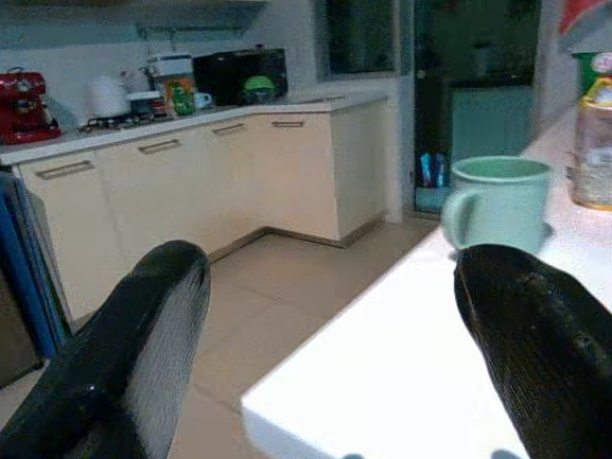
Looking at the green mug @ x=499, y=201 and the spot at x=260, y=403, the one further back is the green mug @ x=499, y=201.
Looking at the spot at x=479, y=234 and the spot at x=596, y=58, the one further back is the spot at x=596, y=58.
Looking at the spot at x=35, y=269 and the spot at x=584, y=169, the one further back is the spot at x=35, y=269.
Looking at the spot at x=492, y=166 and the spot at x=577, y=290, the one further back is the spot at x=492, y=166.
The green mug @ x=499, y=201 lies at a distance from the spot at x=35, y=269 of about 58.0 inches.
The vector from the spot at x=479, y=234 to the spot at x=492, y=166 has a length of 2.8 inches.
